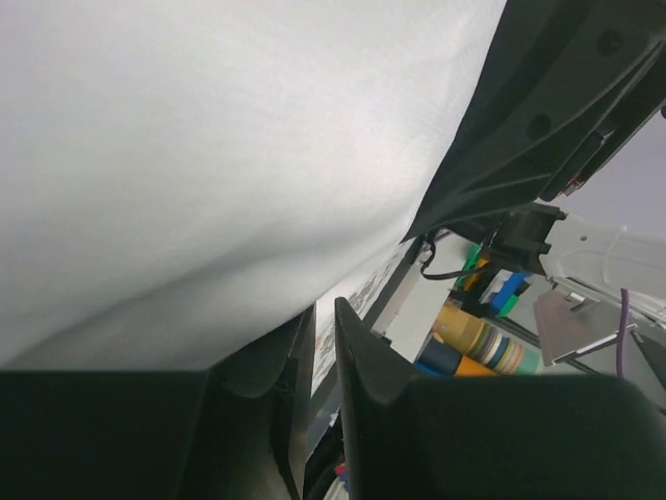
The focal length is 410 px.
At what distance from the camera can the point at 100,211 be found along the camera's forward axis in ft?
0.18

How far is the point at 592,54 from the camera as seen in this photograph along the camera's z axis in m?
0.14

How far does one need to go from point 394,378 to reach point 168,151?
5.4cm

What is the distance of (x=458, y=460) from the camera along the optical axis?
2.9 centimetres

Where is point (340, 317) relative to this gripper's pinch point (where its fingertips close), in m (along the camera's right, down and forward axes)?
(0.006, 0.000, -0.031)

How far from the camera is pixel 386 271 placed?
0.37 metres

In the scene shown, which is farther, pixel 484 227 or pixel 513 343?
pixel 513 343

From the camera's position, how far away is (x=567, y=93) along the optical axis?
147 millimetres

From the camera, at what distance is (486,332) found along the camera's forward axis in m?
2.79

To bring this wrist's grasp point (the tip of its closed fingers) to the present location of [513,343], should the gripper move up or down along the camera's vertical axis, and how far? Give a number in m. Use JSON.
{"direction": "down", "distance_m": 0.594}

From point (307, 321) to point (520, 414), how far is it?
0.311 ft

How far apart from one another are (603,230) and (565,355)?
52.5 centimetres

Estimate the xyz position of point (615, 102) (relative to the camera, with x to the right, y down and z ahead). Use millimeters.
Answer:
(110, -57, 153)

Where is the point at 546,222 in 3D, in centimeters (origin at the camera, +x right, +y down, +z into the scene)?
(26.6, -3.8, 48.6)

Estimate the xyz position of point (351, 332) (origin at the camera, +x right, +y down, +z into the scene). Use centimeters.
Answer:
(0.7, 2.0, 10.4)

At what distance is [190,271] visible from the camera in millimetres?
77

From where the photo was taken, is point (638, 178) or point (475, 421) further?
point (638, 178)

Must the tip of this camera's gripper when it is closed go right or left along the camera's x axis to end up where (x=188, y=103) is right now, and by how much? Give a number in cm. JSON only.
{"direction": "left", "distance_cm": 1.9}

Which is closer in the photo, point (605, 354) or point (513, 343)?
point (513, 343)

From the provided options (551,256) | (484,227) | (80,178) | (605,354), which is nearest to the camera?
(80,178)

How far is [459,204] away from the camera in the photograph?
0.667ft

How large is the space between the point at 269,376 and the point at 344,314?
4.8 cm

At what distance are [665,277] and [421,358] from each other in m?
2.33

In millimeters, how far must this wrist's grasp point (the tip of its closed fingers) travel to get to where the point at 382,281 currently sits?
232

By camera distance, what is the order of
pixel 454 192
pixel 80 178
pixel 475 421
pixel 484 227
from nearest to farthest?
pixel 475 421 < pixel 80 178 < pixel 454 192 < pixel 484 227

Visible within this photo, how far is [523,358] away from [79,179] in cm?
309.3

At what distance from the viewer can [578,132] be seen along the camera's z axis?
0.550 feet
